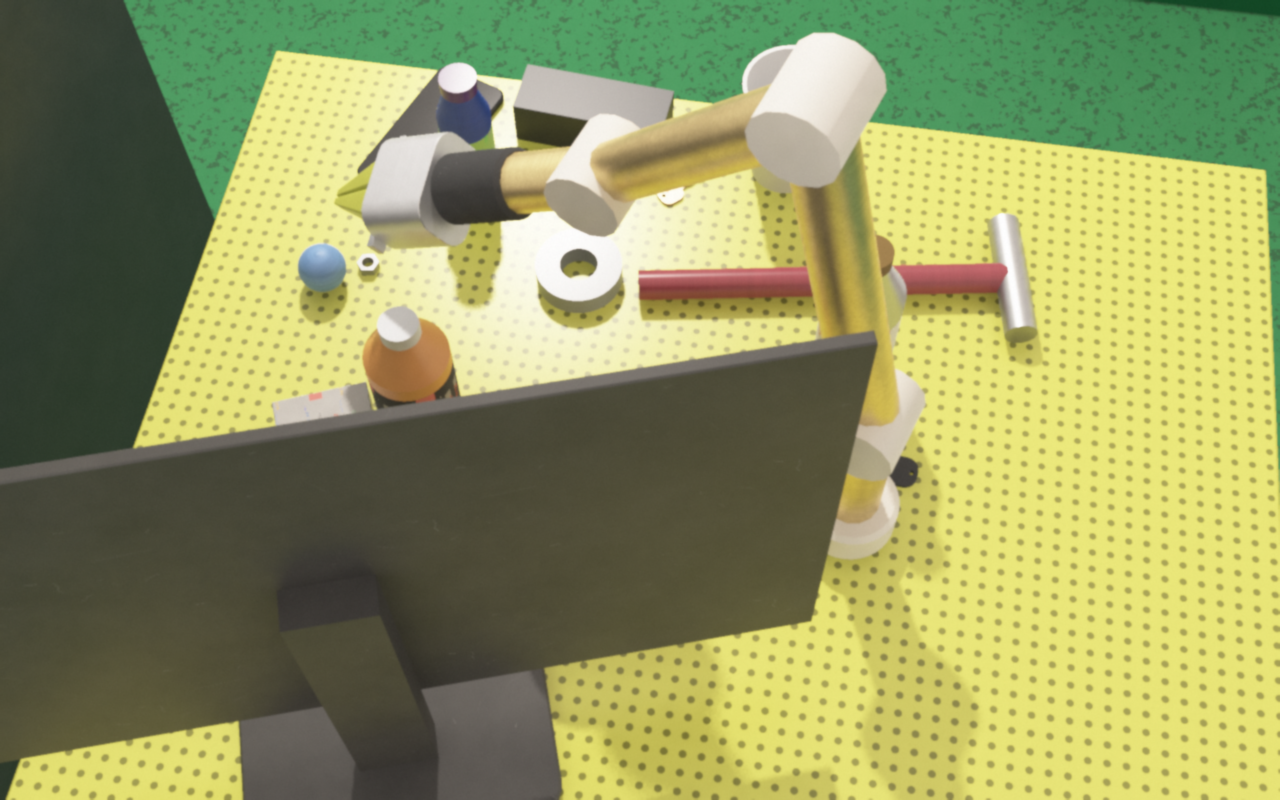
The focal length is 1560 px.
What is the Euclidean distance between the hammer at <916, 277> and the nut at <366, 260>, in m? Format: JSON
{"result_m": 0.46}
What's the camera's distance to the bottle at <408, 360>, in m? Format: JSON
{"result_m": 1.13}
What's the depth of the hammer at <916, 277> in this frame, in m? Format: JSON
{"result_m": 1.27}
